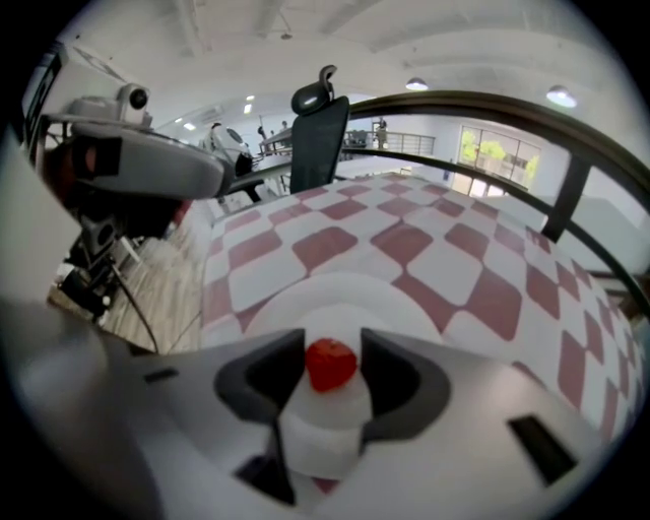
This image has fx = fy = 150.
<question>Estimate the distance between the camera and the small red strawberry seen at column 332, row 365. In meters, please. Reply in plain English.</question>
<answer>0.093 meters or so.</answer>
<question>From the spot at pixel column 318, row 183, how far is the small red strawberry seen at column 332, row 365 (meters)? Reply in plain English.</question>
<answer>Approximately 0.633 meters.</answer>
<question>In this picture, how far from the camera is the round white plate seen at column 334, row 296 (meters)? Reply in plain English.</question>
<answer>The round white plate seen at column 334, row 296 sits about 0.134 meters away.</answer>
<question>Give me the depth of the spot at pixel column 285, row 241. In meters, please. Reply in plain English.</question>
<answer>0.223 meters, roughly.</answer>
